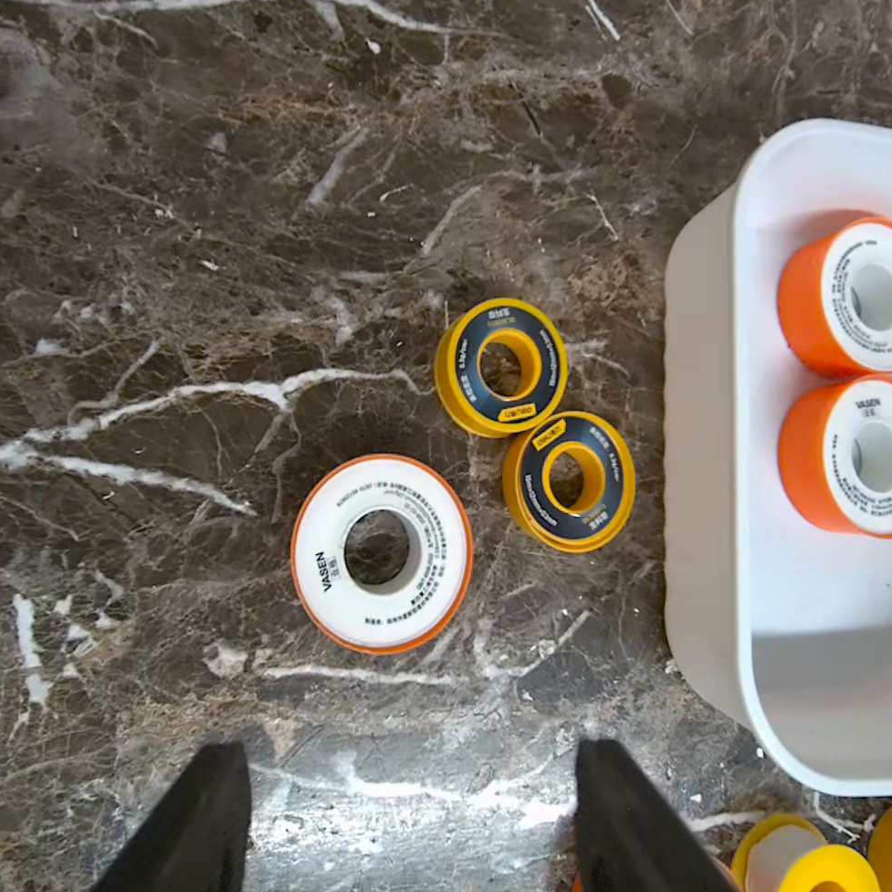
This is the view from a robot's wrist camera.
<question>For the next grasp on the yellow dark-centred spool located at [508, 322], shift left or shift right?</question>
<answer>Right</answer>
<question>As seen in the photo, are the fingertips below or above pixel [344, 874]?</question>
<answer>Above</answer>
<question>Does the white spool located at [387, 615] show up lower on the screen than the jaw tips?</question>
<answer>No</answer>
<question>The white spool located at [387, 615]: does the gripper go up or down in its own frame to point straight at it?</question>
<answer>Down</answer>
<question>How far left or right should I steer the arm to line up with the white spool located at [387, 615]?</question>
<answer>8 mm left</answer>
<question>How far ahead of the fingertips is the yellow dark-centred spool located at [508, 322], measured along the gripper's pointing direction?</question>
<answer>192 mm</answer>
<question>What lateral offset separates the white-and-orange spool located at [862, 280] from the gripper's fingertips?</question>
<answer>222 mm right</answer>
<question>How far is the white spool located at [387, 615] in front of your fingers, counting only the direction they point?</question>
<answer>118 mm</answer>
